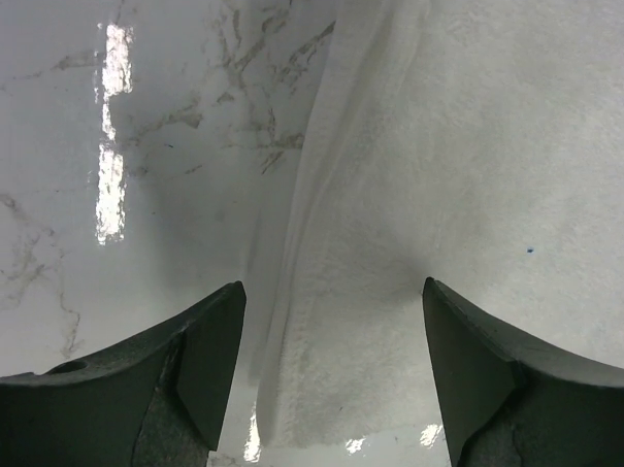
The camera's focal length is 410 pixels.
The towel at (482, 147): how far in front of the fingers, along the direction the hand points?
Estimated 3.7 cm.

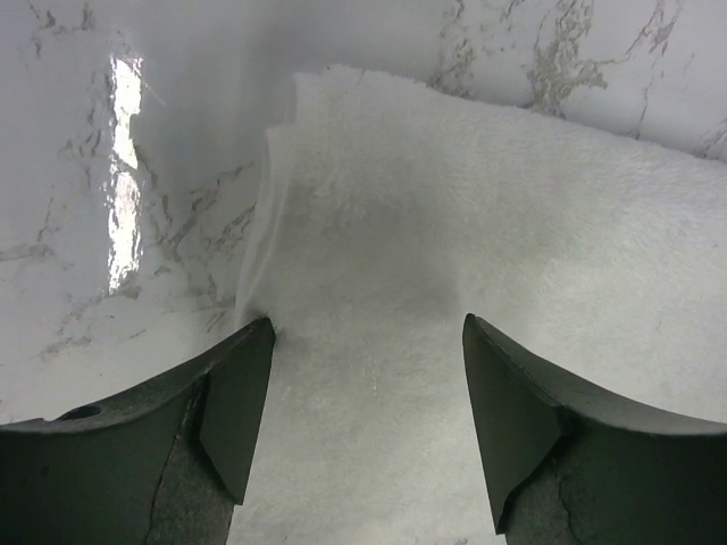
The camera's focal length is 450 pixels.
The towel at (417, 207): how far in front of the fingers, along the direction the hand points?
Estimated 2.9 cm.

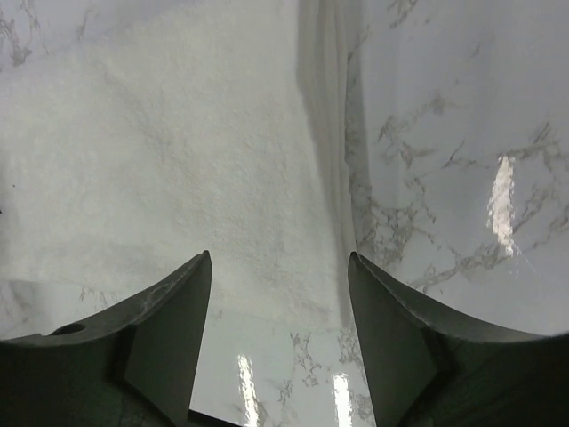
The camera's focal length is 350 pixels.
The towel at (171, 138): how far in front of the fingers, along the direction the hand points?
Estimated 10.8 cm.

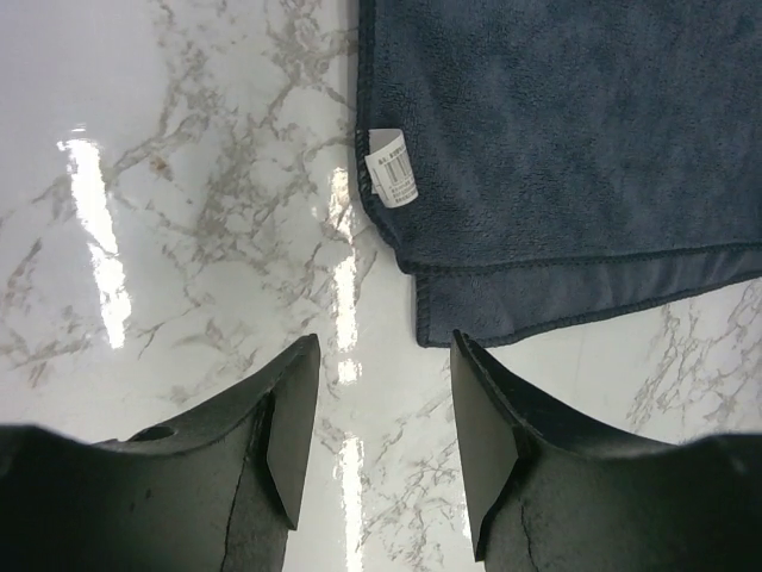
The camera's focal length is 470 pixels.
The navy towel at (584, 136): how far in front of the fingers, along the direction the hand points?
Estimated 10.3 cm.

